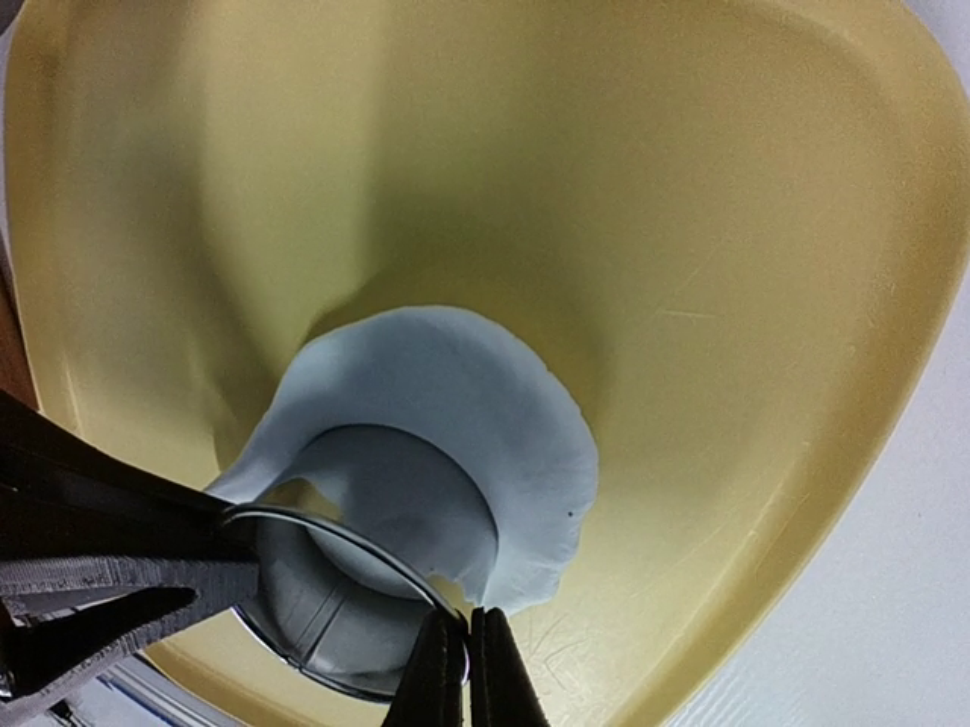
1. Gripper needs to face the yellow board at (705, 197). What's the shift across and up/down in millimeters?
34 mm right, 78 mm up
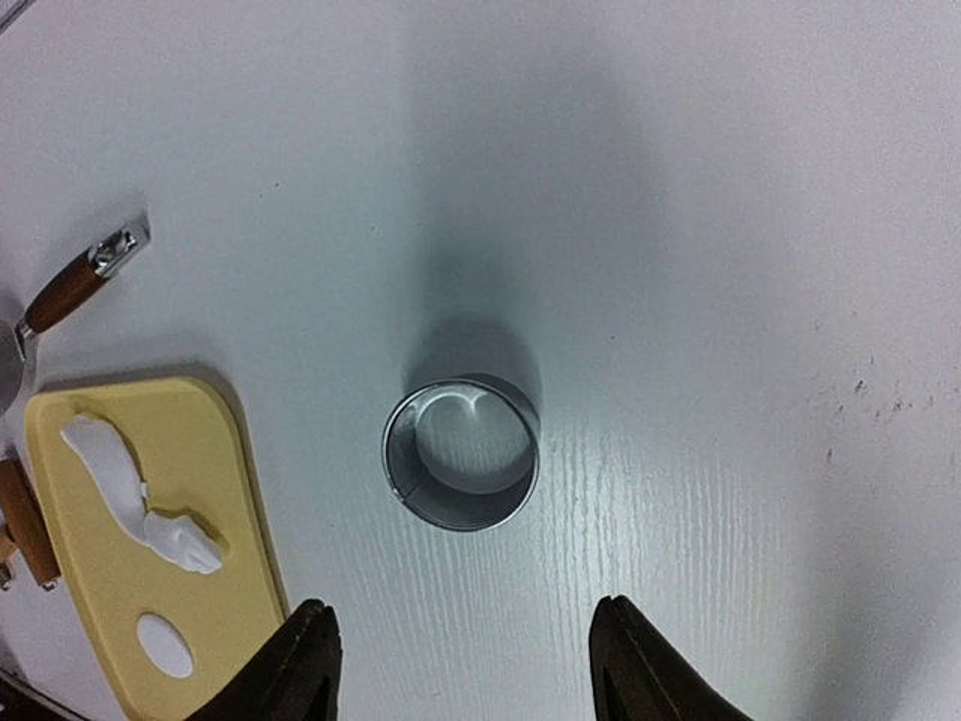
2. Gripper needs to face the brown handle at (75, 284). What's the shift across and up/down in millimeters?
237 mm left, 19 mm up
